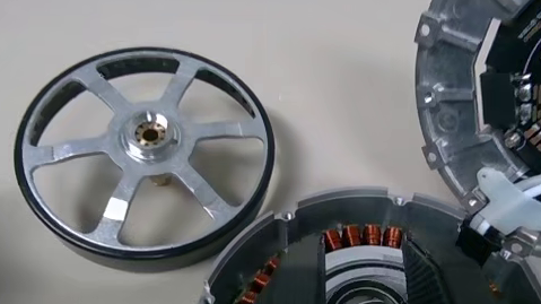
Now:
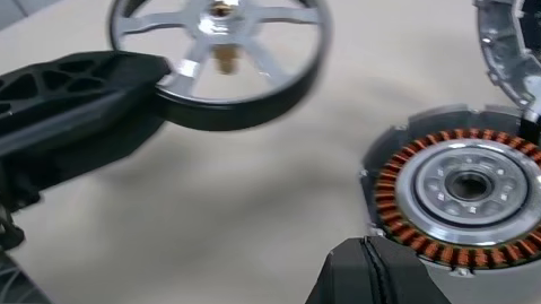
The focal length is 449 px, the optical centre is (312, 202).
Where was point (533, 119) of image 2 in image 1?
[482, 230]
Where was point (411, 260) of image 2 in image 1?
on the gripper
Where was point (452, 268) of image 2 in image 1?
out of view
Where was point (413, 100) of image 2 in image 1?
[313, 151]
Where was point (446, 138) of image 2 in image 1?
[352, 242]
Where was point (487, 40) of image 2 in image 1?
[428, 98]
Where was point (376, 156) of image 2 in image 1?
[236, 265]
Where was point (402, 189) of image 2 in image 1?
out of view
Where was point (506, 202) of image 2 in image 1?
out of view
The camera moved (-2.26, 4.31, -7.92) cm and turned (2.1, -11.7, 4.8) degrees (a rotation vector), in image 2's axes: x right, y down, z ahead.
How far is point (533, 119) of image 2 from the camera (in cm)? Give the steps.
In image 1: (482, 230)
Lens distortion: small
With the camera's turn undone = (482, 230) rotated by (-2.1, 11.7, -4.8) degrees = (601, 230)
Parallax in y = 230 - 119 = 111 px
Pixels from centre = 230 - 202 = 28 px
Depth = (focal length * move down - pixels from centre * move ahead) / parallax = (449 * 4.31 - 28 * (-7.92)) / 111 = (1935.19 - (-221.76)) / 111 = 2156.95 / 111 = 19.4 cm
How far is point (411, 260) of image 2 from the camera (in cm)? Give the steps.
In image 1: it moves with the camera, so can't triangulate
Estimated depth ≈ 8.2 cm
